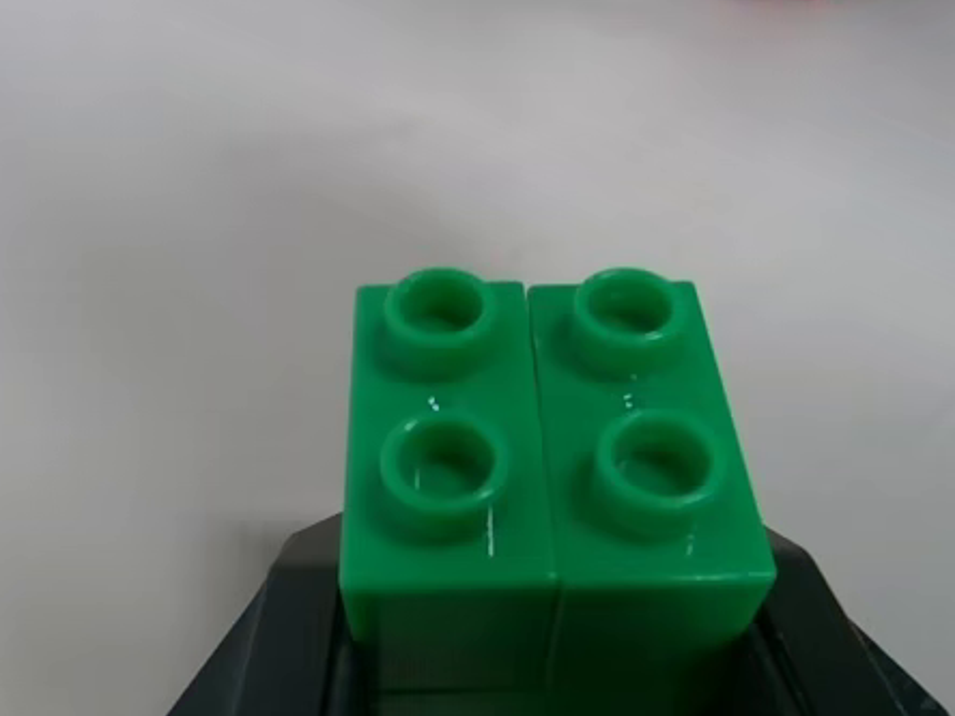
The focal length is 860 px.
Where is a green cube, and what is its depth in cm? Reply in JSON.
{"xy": [446, 562], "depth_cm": 6.5}
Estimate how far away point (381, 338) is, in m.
0.08
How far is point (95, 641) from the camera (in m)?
0.10
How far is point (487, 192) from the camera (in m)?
0.15
